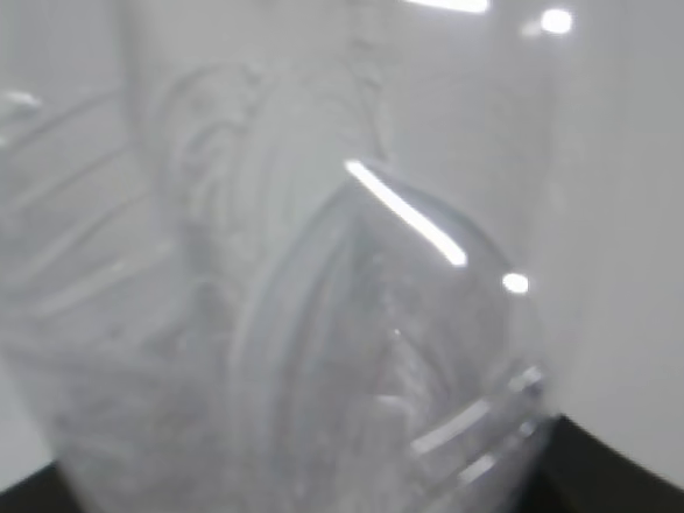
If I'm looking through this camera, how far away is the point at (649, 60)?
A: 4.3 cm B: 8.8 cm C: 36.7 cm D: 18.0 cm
C

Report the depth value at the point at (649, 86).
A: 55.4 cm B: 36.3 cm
B

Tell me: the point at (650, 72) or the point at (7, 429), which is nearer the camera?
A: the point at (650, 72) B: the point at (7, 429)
B

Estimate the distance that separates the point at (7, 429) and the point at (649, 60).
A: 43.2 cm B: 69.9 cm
A

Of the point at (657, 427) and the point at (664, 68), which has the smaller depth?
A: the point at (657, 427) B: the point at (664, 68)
A

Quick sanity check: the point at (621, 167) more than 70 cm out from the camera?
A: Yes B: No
B

